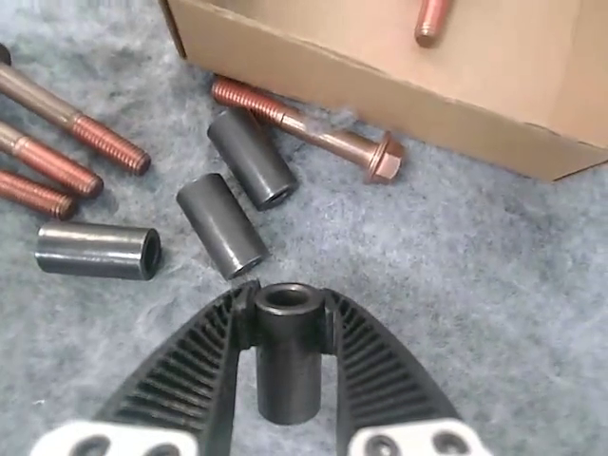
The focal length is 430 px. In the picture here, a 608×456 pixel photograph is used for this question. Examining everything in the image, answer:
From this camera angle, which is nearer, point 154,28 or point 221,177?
point 221,177

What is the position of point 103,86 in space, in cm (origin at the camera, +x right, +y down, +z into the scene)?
(-8.0, -5.4, 16.4)

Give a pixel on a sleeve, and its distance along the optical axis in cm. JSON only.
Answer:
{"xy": [287, 375], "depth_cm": 11.7}

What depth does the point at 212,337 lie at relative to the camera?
10.5cm

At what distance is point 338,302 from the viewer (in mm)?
120

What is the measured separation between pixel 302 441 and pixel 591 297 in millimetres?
119

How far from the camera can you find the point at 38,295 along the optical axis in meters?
0.15

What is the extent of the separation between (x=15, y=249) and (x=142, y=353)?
0.189 feet

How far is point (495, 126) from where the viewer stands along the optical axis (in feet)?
0.46

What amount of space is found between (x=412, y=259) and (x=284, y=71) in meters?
0.08

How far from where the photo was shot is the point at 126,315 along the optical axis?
147 millimetres

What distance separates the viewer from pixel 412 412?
8.3cm

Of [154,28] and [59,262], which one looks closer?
[59,262]

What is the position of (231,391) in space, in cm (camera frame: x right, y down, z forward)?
(-1.9, 3.7, 9.7)

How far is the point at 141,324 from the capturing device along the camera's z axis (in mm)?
147

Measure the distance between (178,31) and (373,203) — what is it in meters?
0.09

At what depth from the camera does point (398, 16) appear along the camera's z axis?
184mm
